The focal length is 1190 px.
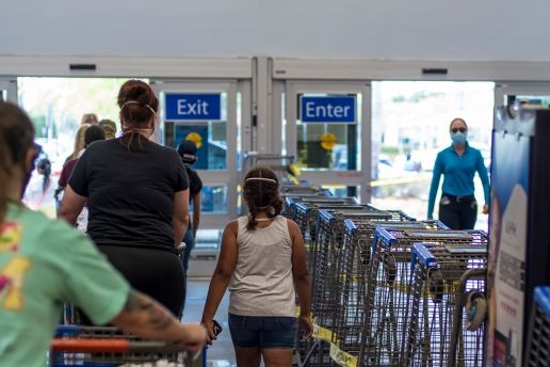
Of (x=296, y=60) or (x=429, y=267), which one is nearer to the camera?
(x=429, y=267)

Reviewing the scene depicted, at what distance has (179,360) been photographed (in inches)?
137

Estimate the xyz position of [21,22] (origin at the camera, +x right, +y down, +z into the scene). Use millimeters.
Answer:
(-2815, -1782, 13644)

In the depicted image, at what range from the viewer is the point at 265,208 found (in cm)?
600

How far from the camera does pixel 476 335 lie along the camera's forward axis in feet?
14.8

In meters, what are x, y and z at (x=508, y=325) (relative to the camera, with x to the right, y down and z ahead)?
(0.71, 0.43, 3.56)

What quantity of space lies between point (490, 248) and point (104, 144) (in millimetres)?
2244

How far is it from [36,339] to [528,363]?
1435 mm

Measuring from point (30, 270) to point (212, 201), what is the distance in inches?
459

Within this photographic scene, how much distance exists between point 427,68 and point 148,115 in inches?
354

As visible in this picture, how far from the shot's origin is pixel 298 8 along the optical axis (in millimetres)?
13977

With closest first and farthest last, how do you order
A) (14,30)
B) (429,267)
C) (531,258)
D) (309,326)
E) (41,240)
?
(41,240)
(531,258)
(429,267)
(309,326)
(14,30)

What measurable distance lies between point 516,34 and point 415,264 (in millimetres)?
9898

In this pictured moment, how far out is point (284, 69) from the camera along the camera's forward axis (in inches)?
548

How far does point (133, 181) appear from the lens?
5.48m

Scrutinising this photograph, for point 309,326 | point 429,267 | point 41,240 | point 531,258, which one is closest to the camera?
point 41,240

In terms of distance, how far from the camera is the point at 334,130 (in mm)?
14301

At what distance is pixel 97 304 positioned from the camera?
2.66 metres

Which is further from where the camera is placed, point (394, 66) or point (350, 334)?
point (394, 66)

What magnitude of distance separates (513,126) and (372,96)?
10699mm

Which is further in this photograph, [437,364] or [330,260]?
[330,260]

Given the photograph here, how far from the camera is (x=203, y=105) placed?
1403 centimetres

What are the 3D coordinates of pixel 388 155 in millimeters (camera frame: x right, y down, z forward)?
(1404, -350, 14760)
